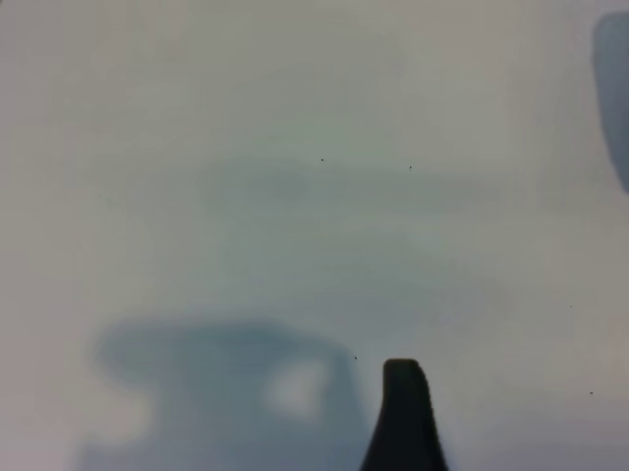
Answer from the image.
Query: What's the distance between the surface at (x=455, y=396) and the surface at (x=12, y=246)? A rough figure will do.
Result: 242mm
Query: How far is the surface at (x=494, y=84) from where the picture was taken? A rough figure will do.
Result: 326mm
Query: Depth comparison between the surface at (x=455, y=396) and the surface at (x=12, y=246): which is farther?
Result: The surface at (x=12, y=246)
